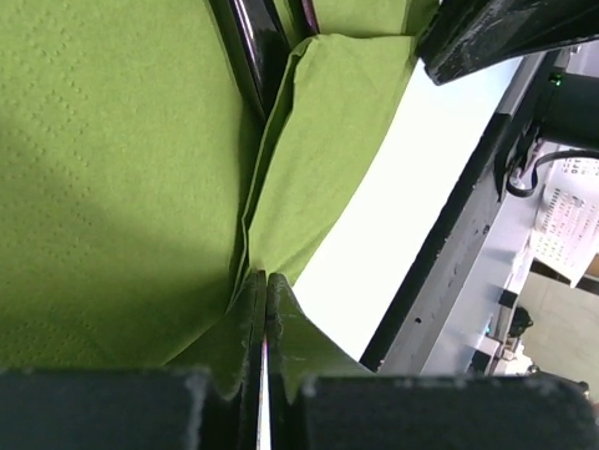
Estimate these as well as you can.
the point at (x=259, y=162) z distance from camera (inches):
5.0
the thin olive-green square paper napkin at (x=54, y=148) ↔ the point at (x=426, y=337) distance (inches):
14.4
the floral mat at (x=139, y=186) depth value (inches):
not found
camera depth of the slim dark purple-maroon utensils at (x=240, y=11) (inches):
4.1
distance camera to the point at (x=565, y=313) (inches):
177.5
